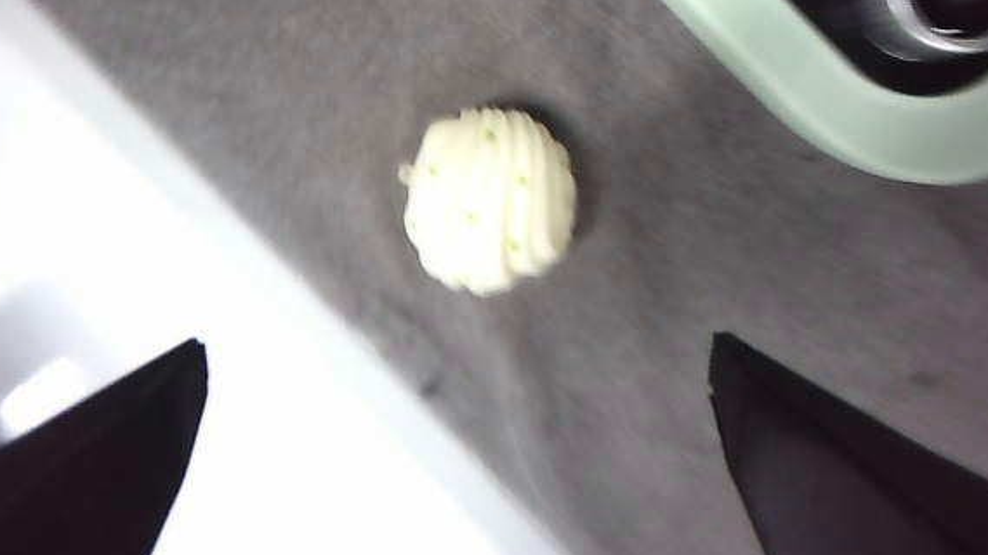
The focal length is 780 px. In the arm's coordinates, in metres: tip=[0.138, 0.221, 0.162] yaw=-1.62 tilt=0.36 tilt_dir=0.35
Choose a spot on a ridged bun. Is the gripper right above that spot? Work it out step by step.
Ridged bun: pixel (488, 198)
Where the gripper would land: (513, 257)
Offset right in the image ≈ -0.008 m
Offset up in the image ≈ 0.019 m
Image right, in the arm's axes = (cos(yaw), sin(yaw)) = (cos(-1.62), sin(-1.62)) = (-0.049, -0.999)
Image up, in the arm's axes = (-sin(yaw), cos(yaw)) = (0.999, -0.049)
Move = offset right * image right + offset up * image up = -0.008 * (-0.049, -0.999) + 0.019 * (0.999, -0.049) = (0.019, 0.007) m
Goal = tip + move = (0.138, 0.221) + (0.019, 0.007) = (0.157, 0.228) m
Length of the move = sqrt(0.019^2 + 0.007^2) = 0.02025 m
Lined up (within 0.02 m)? 0.02025 >= 0.02, so no
